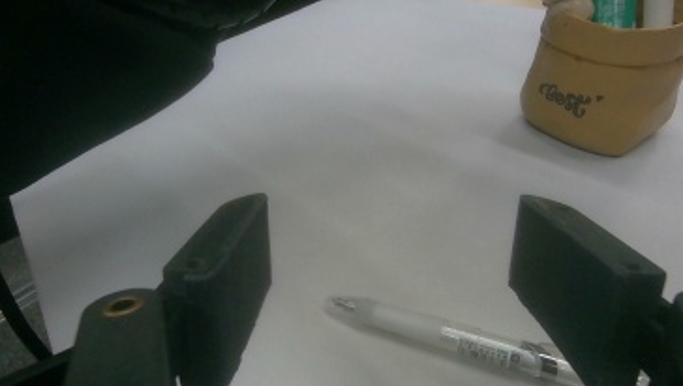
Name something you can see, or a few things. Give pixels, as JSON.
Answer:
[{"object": "clear ballpoint pen", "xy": [464, 343]}]

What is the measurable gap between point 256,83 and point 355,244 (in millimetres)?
237

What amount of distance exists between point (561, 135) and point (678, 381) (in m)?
0.218

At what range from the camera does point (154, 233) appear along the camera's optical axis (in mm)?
253

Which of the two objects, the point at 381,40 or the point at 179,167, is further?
the point at 381,40

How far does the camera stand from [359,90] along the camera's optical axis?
13.84 inches

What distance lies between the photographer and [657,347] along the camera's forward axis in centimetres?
6.4

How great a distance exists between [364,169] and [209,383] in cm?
20.7

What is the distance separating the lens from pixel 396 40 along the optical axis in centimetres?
42.3

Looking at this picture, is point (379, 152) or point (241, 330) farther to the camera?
point (379, 152)

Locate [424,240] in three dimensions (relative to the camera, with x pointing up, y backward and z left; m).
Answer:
(-0.025, -0.214, -0.044)

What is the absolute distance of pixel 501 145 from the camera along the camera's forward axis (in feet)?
0.866

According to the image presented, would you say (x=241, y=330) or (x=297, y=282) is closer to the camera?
(x=241, y=330)

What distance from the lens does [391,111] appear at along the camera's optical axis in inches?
12.53

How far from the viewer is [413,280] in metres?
0.196

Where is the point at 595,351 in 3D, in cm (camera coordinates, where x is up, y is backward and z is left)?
(-2.9, -7.2, -4.6)

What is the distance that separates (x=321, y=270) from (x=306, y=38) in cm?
33.6

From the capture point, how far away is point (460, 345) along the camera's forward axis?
0.160 meters
